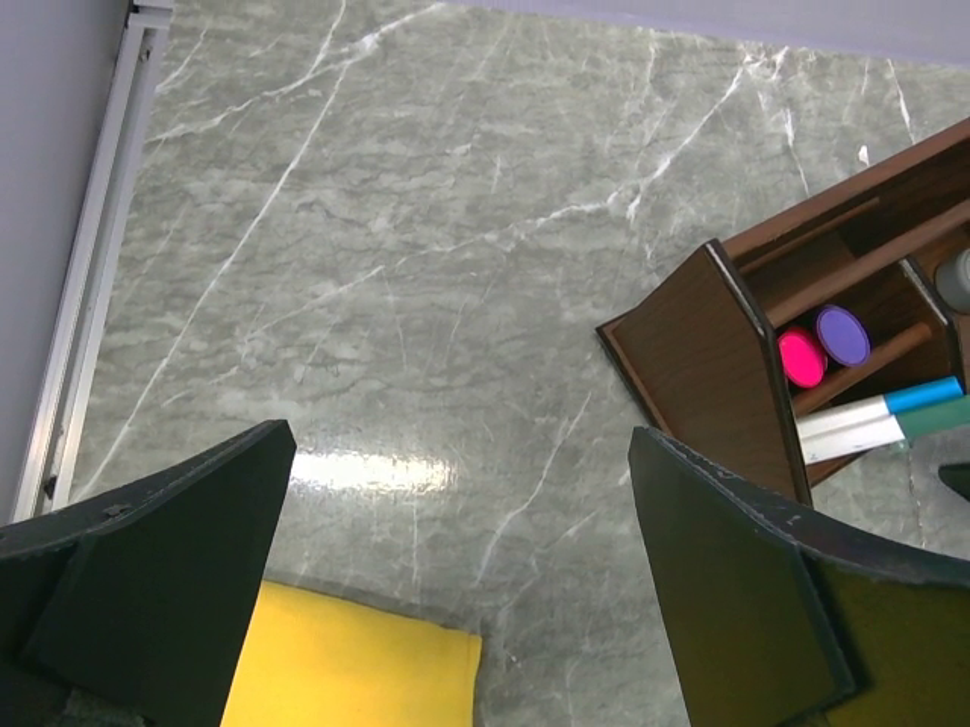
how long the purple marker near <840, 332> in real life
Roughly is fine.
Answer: 3 cm
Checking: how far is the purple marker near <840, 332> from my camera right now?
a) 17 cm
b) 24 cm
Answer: b
